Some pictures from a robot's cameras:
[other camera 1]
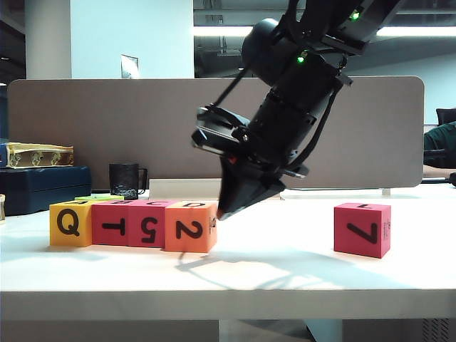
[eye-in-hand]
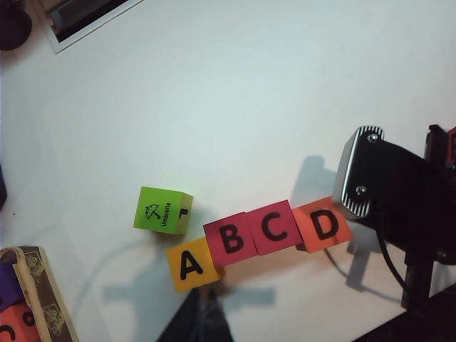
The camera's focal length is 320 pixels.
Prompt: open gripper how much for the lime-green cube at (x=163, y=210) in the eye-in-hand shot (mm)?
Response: ~67 mm.

